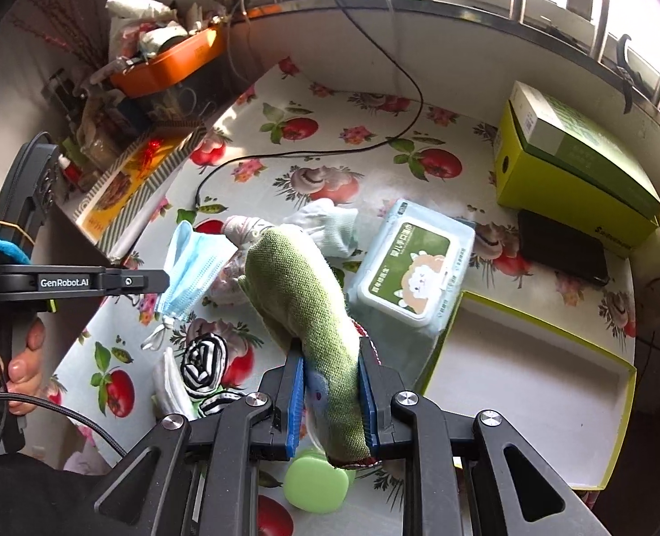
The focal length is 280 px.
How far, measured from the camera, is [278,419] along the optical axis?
71mm

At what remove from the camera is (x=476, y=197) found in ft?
1.08

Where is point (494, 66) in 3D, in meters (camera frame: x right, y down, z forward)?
(0.259, -0.319, 0.287)

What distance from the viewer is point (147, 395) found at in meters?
0.26

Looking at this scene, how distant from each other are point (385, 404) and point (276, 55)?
626 millimetres

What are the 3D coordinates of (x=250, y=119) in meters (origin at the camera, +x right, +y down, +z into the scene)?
(-0.144, -0.272, 0.439)

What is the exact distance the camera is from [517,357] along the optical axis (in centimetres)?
22.7

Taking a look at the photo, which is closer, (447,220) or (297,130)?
(447,220)

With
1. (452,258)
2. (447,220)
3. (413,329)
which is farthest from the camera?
(447,220)

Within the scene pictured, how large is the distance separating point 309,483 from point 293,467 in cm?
1.8

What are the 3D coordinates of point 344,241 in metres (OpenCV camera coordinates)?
(0.015, -0.028, 0.292)

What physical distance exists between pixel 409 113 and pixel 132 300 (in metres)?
0.56

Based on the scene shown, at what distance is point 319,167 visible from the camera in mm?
386

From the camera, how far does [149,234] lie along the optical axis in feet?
1.23

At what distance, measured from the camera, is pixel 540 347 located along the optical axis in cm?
22.5

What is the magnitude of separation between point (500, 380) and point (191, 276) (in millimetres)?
304

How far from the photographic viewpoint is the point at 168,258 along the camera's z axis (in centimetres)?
20.3

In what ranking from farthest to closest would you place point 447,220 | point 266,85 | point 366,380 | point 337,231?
point 266,85 > point 337,231 > point 447,220 > point 366,380

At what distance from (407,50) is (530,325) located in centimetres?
44.7

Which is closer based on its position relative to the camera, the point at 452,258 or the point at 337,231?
the point at 452,258

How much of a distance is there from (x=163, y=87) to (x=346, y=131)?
15.35 inches

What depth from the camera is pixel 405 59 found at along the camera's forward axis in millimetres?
362

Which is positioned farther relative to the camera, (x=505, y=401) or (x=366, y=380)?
(x=505, y=401)
